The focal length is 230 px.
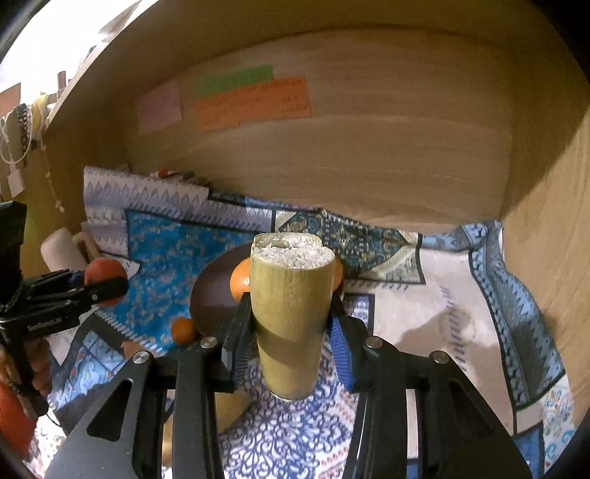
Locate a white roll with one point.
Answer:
(63, 251)

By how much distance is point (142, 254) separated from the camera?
36.8 cm

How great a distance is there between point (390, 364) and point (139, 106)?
0.568m

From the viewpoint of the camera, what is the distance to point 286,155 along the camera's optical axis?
0.336m

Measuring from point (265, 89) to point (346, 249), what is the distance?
27.9 centimetres

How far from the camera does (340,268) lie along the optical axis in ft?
0.859

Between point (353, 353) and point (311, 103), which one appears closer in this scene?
point (353, 353)

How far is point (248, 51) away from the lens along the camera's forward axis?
0.246 meters

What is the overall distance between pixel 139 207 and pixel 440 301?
18.05 inches

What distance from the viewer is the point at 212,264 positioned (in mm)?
325

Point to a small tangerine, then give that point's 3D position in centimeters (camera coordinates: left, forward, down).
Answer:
[183,330], at (11.8, 22.3, 9.7)

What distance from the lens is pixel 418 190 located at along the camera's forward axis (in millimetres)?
294

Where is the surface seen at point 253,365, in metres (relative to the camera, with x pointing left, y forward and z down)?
(0.035, 0.205, 0.123)

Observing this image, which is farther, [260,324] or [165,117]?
[165,117]

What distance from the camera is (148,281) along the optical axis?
0.324 meters

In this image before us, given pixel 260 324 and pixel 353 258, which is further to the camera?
pixel 353 258

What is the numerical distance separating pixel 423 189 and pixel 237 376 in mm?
336

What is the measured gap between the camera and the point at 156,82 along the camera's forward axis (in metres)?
0.304

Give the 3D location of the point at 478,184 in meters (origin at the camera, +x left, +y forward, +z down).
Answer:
(-0.287, 0.245, -0.089)
